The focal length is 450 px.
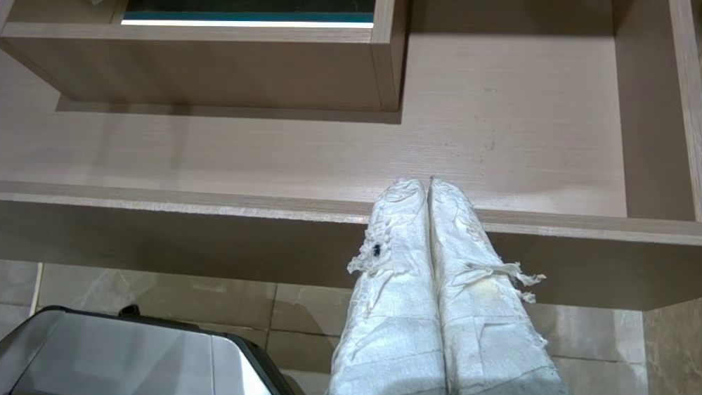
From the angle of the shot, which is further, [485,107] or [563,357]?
[563,357]

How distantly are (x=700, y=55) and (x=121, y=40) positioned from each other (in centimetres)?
67.2

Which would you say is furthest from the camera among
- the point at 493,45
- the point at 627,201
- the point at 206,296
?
the point at 206,296

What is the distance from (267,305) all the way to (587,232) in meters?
0.571

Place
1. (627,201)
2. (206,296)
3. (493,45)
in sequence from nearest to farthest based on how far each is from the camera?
(627,201) → (493,45) → (206,296)

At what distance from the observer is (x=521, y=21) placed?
557 mm

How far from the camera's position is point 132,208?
0.994 ft

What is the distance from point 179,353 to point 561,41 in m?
0.560

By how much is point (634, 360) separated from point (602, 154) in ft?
1.106

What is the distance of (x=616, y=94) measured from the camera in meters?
0.499

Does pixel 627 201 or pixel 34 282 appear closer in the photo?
pixel 627 201

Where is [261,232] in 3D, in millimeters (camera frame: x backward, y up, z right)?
(-319, -25, -62)

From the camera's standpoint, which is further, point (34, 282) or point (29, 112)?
point (34, 282)

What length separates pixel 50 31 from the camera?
49.0 centimetres

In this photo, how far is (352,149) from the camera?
52.8 centimetres

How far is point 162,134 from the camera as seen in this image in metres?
0.572

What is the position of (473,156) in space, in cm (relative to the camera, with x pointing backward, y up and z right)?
(-50.2, 4.6, 13.7)

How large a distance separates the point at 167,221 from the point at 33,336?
1.077 ft

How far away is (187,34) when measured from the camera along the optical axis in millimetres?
465

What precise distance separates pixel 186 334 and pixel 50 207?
218 millimetres

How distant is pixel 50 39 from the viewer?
49.0 centimetres

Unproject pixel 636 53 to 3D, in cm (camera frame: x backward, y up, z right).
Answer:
(-45.9, 15.2, 29.8)

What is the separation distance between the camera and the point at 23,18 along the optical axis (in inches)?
20.80
